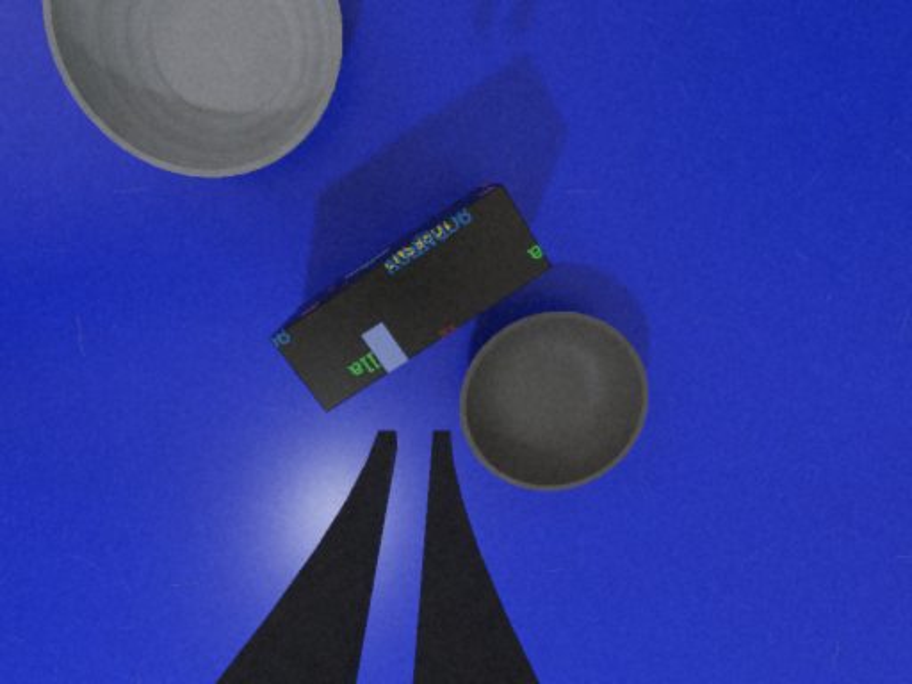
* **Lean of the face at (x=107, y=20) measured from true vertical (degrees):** 48
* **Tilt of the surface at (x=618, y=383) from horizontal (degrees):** 50
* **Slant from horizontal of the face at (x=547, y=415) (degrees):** 0
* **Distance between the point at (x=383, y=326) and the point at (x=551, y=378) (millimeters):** 110
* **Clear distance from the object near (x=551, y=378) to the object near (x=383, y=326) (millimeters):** 21
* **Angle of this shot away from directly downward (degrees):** 15
